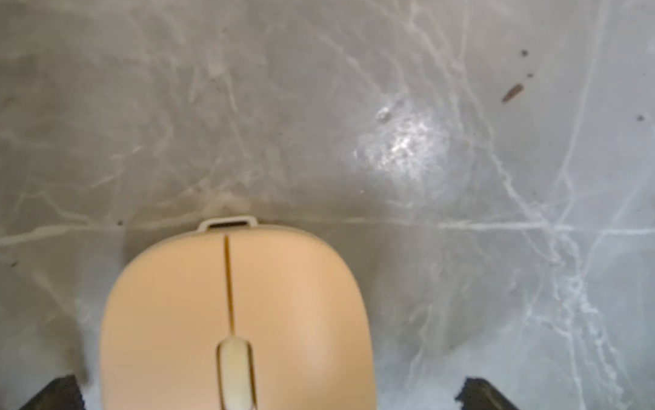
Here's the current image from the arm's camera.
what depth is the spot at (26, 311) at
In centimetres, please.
Somewhere near 8.8 cm.
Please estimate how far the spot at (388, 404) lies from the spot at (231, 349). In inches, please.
Around 2.3 in.
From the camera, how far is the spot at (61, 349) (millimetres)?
Estimated at 94 mm.
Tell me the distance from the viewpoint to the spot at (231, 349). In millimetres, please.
Maybe 82 mm.
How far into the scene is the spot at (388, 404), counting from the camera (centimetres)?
Around 12.2 cm.
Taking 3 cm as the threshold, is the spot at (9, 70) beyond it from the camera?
yep
